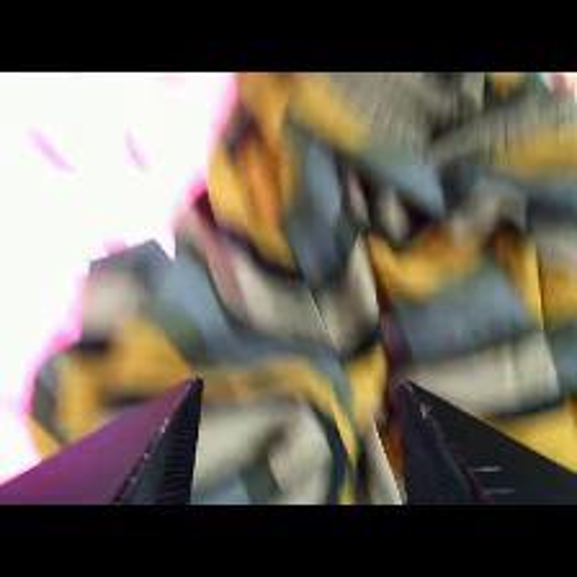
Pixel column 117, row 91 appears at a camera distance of 30 centimetres.
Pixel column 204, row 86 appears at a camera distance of 32 centimetres.
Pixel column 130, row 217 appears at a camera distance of 30 centimetres.
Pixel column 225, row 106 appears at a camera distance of 32 centimetres.
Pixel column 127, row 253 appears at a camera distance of 29 centimetres.
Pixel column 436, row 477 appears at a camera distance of 10 centimetres.
